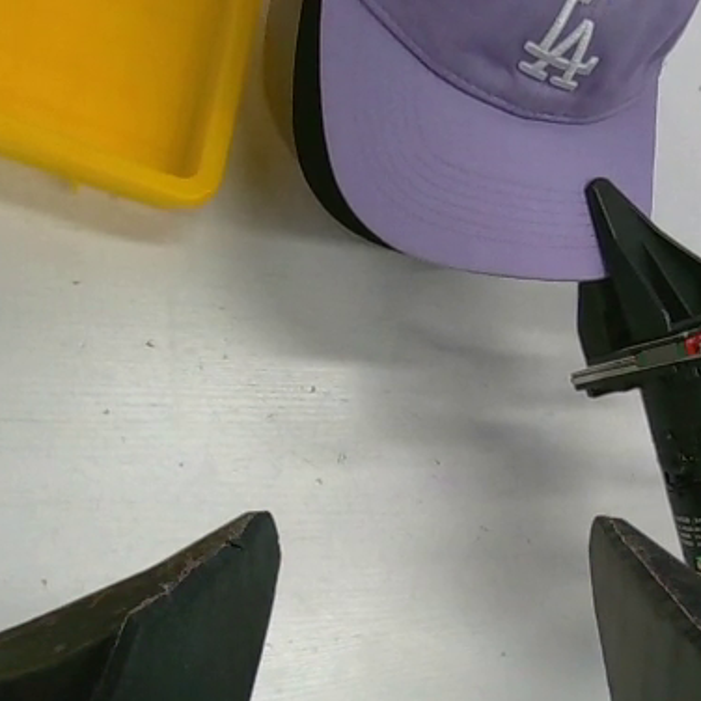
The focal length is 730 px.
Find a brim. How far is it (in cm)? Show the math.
Location: (465, 183)
Opposite edges: (320, 108), (650, 203)
Size in the image = √((650 − 320)² + (203 − 108)²) = 343 px
Actual size ≈ 16.4 cm
Distance = focal length × actual size / size in the image = 730 × 16.4 / 343 = 34.9 cm
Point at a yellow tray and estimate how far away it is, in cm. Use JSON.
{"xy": [105, 90], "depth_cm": 39.4}
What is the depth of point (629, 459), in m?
0.562
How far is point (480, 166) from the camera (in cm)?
32.6
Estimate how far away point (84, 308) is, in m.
0.387
